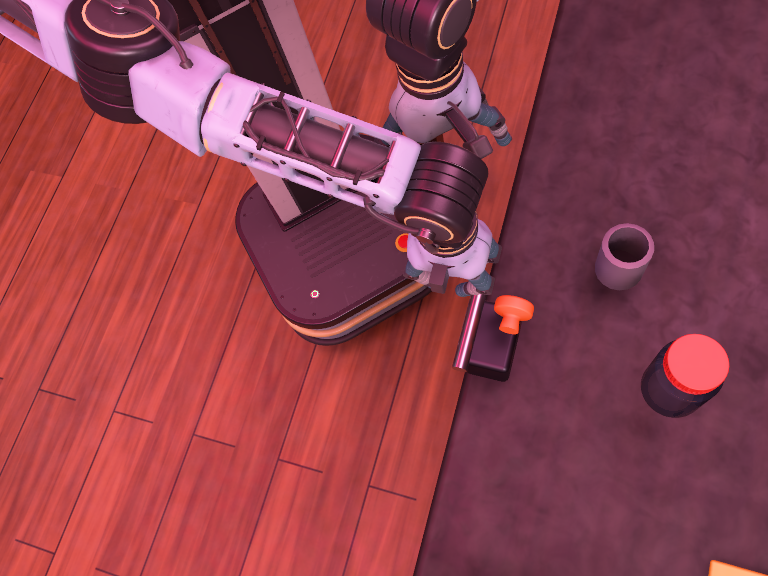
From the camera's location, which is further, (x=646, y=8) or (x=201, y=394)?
(x=201, y=394)

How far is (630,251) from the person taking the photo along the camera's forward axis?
952 mm

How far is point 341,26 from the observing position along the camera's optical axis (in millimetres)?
2221

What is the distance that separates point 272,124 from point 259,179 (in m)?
0.94

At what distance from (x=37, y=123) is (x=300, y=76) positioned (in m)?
1.38

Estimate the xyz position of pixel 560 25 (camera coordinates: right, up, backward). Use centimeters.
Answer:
(28.3, 42.1, -112.0)

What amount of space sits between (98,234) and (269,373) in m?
0.71

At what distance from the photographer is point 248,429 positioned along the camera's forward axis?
1785 mm

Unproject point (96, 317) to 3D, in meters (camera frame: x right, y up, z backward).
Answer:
(-0.812, -0.083, -1.971)

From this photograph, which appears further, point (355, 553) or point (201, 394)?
point (201, 394)

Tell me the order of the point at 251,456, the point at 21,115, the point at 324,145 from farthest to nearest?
the point at 21,115 → the point at 251,456 → the point at 324,145

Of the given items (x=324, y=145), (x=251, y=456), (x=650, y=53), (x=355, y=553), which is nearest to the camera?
(x=324, y=145)

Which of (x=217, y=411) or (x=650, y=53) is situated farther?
(x=217, y=411)

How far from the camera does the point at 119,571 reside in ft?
5.59

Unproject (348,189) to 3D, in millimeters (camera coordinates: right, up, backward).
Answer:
(-86, 239, -1695)

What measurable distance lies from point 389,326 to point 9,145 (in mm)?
1409

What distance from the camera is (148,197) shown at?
209.4 centimetres

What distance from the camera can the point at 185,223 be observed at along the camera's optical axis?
204.0 centimetres

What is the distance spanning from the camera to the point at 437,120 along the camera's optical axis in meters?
0.65

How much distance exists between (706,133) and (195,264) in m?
1.41

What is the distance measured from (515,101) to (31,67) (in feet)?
5.32

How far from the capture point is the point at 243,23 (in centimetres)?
113.6

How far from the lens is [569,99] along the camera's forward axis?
1067 millimetres
